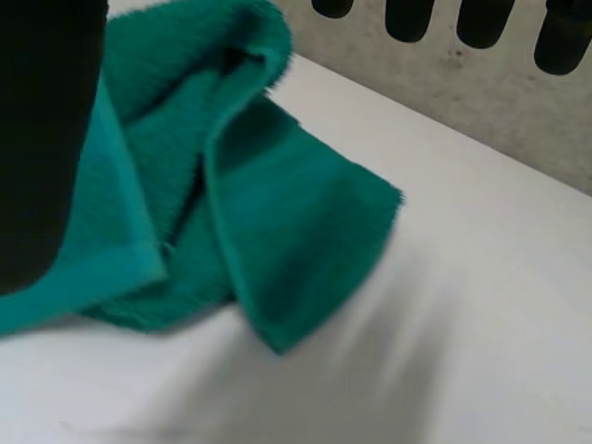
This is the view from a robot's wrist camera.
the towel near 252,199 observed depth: 27.3 centimetres
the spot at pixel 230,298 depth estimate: 25.0 centimetres
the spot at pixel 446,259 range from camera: 35.0 centimetres
